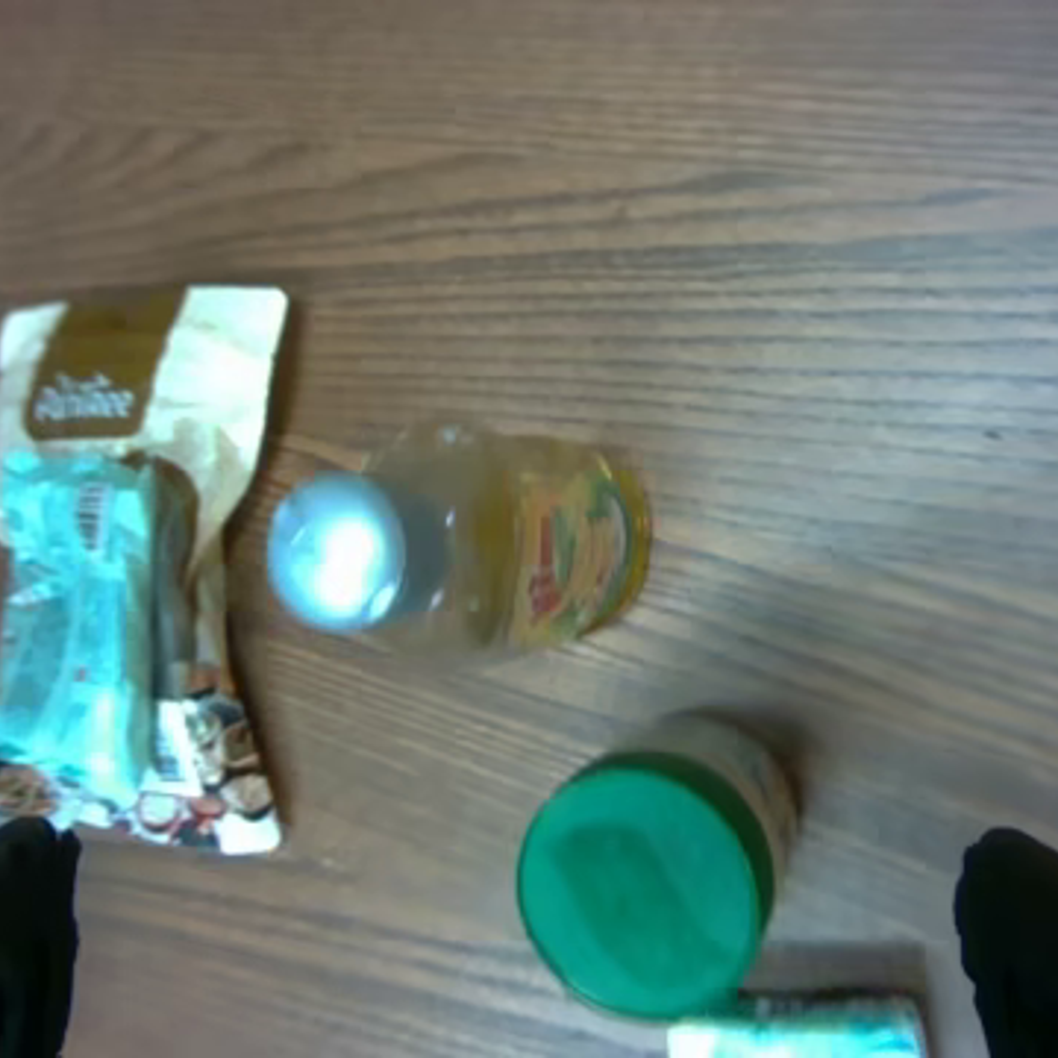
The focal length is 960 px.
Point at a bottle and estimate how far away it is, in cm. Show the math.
Position in the image: (454, 553)
Opposite edges: (459, 424), (459, 650)
Size in pixels = 650 - 424 = 226 px
Real size ~ 5.3 cm
Depth = focal length * real size / size in pixels = 960 * 5.3 / 226 = 22.5 cm
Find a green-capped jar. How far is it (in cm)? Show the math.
Position in the image: (656, 841)
Opposite edges: (533, 822), (772, 902)
Size in pixels = sqrt((772 - 533)**2 + (902 - 822)**2) = 252 px
Real size ~ 6.4 cm
Depth = focal length * real size / size in pixels = 960 * 6.4 / 252 = 24.4 cm
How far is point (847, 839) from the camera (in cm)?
30.5
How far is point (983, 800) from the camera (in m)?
0.291
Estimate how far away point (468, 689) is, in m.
0.355
